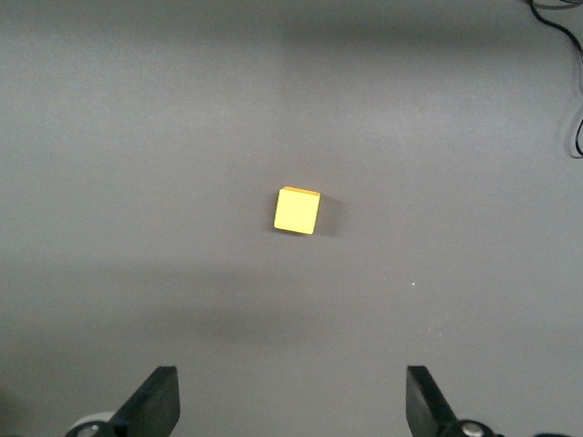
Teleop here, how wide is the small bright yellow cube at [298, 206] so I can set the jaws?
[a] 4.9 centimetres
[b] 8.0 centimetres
a
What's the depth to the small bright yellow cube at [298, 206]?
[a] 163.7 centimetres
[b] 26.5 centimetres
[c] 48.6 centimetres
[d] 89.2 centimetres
c
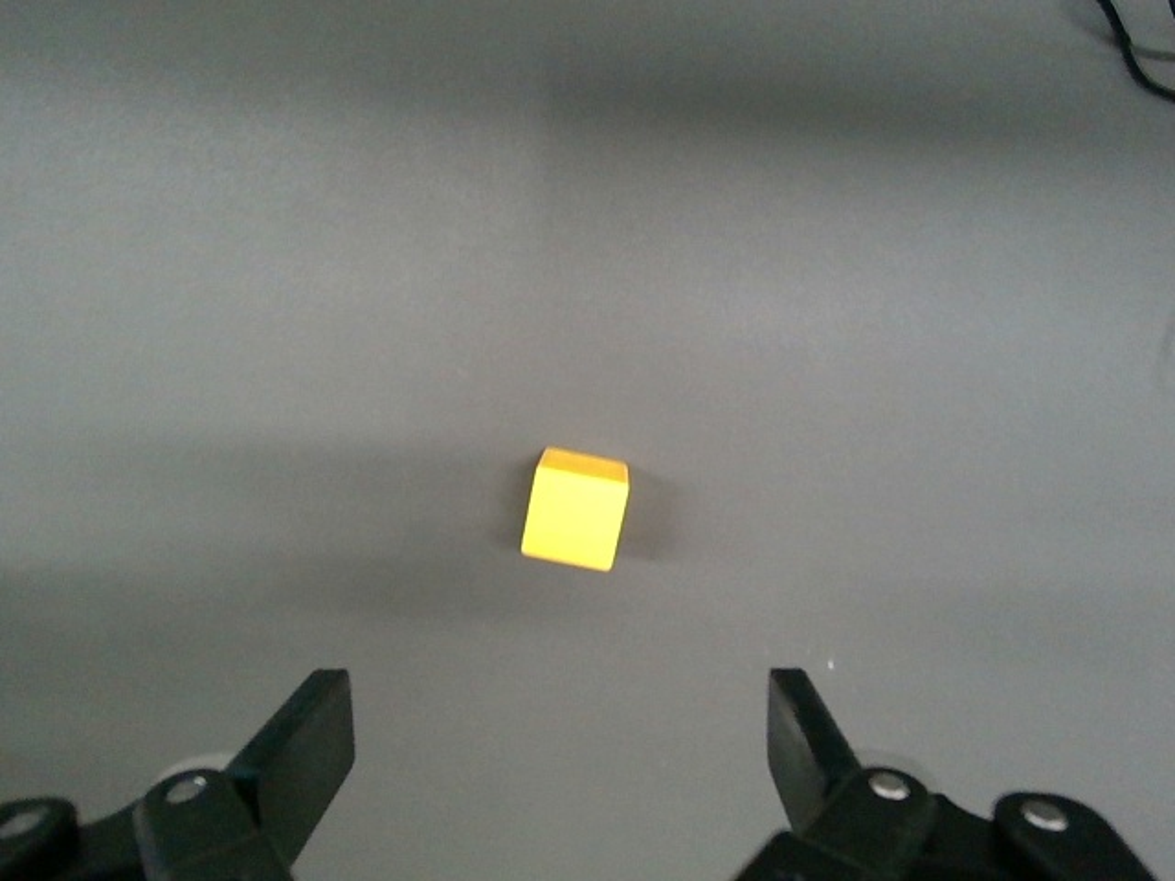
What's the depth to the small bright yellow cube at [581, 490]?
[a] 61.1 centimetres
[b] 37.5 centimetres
b
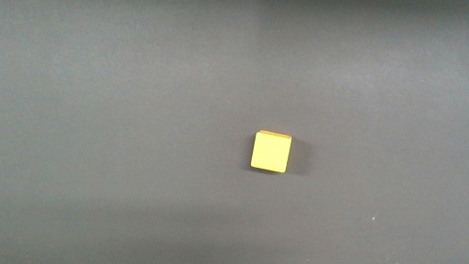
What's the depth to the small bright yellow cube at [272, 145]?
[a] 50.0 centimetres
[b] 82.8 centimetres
a
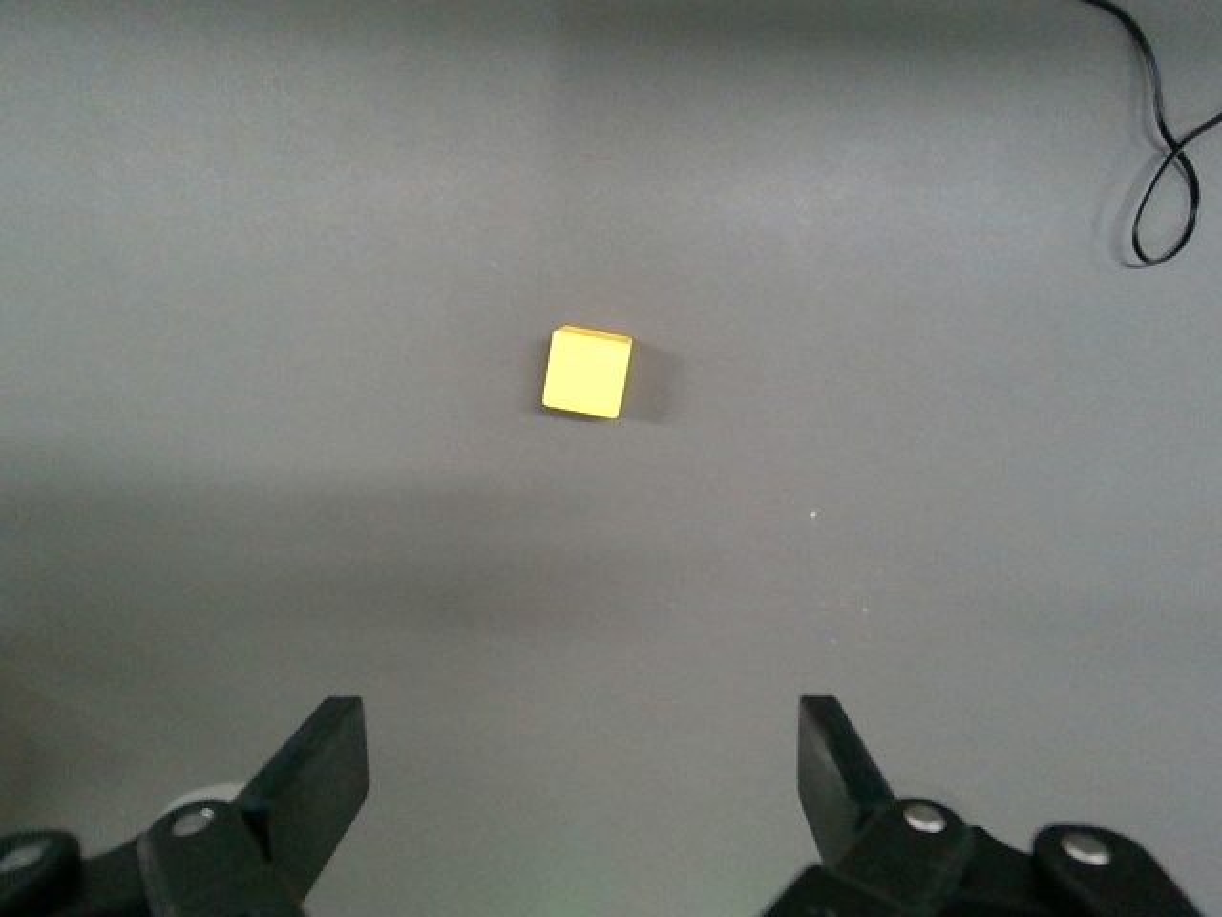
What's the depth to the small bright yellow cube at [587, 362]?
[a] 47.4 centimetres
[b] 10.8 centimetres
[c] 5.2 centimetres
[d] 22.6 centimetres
a
